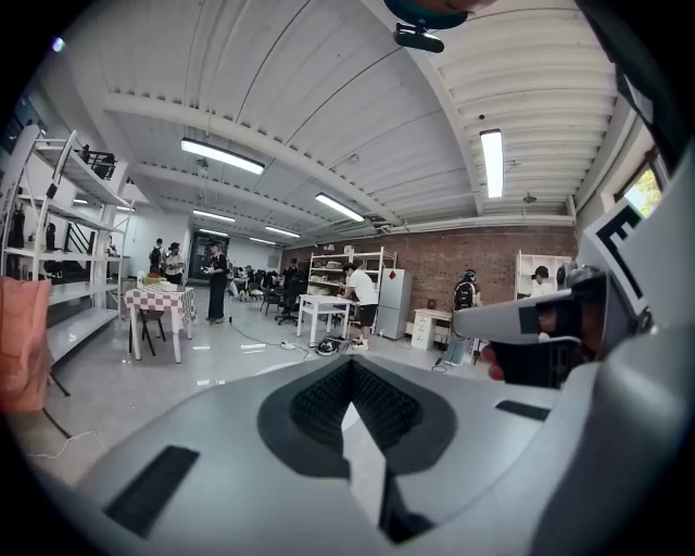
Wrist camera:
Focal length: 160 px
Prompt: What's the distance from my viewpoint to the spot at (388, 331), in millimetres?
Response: 3182

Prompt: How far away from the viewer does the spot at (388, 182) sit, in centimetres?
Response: 248.3

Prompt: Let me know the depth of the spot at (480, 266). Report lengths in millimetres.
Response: 2580

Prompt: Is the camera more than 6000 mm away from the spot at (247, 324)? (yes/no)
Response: No

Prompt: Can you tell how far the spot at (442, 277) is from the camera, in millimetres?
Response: 3096

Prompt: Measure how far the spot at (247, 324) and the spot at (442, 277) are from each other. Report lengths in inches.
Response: 159.4

